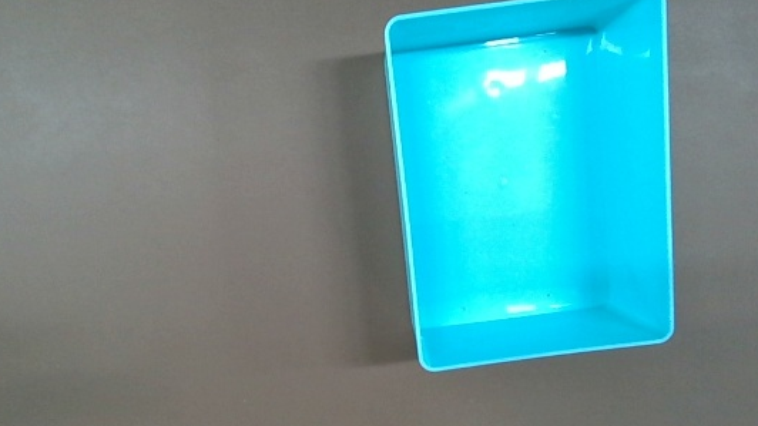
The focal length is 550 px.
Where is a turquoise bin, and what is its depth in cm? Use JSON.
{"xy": [529, 103], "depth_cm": 57.6}
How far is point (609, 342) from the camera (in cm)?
52.0
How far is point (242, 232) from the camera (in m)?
0.598
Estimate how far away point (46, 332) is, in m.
0.616
